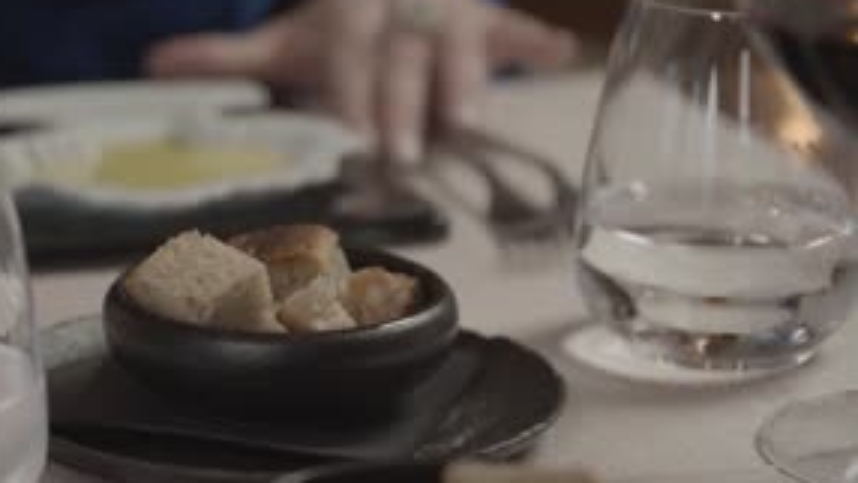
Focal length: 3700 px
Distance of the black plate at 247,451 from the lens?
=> 119.2 cm
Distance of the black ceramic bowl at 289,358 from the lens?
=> 118.1 cm
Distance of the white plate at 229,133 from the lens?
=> 161.7 cm
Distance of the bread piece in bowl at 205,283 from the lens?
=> 120.1 cm
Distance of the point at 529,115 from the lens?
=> 172.6 cm
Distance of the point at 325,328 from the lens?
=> 119.5 cm
